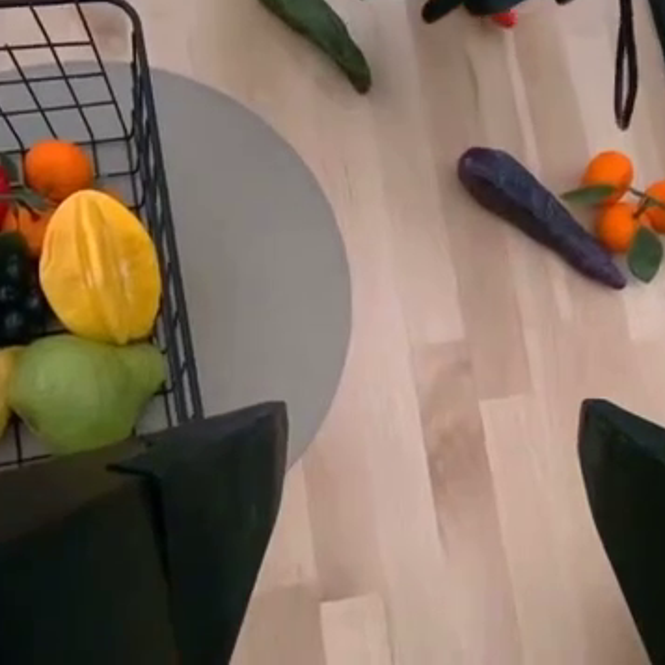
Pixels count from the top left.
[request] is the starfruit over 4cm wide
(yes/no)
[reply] Yes.
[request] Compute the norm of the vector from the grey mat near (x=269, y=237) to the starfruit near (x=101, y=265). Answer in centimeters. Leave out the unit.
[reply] 13.5
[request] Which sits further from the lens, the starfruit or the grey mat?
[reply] grey mat
